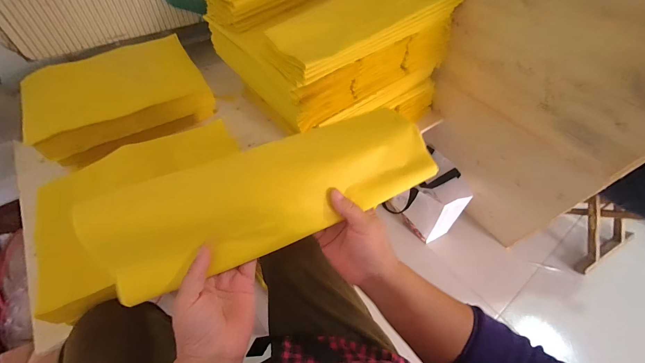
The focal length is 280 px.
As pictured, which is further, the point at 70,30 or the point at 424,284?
the point at 70,30

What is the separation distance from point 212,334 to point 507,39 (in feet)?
2.171

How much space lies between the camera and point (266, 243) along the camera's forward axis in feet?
0.951

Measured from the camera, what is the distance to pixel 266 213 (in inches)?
11.23

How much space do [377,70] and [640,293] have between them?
1.475 m

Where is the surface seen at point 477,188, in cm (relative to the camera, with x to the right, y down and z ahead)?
(49.7, 2.2, 89.2)

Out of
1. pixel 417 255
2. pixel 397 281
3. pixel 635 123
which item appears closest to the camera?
pixel 397 281

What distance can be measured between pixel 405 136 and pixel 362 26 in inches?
10.12

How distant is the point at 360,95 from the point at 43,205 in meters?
0.626

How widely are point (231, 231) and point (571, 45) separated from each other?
0.574 meters

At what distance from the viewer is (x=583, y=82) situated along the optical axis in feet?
1.505

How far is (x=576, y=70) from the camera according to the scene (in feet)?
1.494

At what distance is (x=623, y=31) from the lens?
0.377m

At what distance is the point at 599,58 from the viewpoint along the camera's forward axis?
41.8 centimetres

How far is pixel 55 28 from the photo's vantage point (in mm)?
702

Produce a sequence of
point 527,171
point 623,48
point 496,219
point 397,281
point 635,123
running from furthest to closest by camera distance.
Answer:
1. point 496,219
2. point 527,171
3. point 635,123
4. point 623,48
5. point 397,281

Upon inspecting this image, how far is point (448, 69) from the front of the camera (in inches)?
26.77

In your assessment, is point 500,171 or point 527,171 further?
point 500,171

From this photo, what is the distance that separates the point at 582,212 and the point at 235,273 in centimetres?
119.7

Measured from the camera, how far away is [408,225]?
1023 mm

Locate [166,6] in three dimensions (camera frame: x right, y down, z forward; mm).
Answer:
(-452, -509, 805)

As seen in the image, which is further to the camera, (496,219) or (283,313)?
(496,219)

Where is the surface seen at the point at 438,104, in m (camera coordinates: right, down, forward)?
(0.336, -0.221, 0.801)
